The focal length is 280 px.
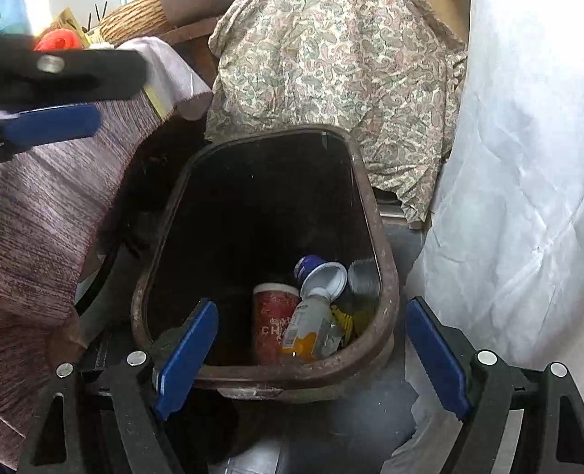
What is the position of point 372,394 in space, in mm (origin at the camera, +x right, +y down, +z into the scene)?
(167, 342, 521)

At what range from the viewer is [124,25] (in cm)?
52.9

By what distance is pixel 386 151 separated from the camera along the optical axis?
625 millimetres

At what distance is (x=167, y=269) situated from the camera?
25.3cm

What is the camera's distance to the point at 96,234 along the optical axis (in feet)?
0.56

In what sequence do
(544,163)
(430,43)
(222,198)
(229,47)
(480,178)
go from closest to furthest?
(544,163)
(480,178)
(222,198)
(430,43)
(229,47)

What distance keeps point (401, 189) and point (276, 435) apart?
660mm

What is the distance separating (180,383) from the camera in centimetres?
7.5

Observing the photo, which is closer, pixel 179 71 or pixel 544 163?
pixel 544 163

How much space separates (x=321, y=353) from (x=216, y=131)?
23.50 inches

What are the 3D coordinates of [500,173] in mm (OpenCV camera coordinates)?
(194, -58, 206)

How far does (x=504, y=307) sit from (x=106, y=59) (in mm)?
319

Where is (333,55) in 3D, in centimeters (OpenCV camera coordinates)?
(7.7, -36.3, 47.5)

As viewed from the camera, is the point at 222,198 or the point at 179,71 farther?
the point at 222,198

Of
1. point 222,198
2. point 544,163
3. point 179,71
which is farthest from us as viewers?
point 222,198

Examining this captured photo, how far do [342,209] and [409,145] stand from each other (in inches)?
13.18

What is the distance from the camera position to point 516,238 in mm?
193

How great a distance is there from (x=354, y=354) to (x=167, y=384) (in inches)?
4.63

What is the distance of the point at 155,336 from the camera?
204 mm

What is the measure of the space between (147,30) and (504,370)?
944mm

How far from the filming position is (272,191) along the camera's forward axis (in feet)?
1.32

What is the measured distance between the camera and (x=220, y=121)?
2.202 feet

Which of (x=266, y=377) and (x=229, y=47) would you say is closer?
(x=266, y=377)
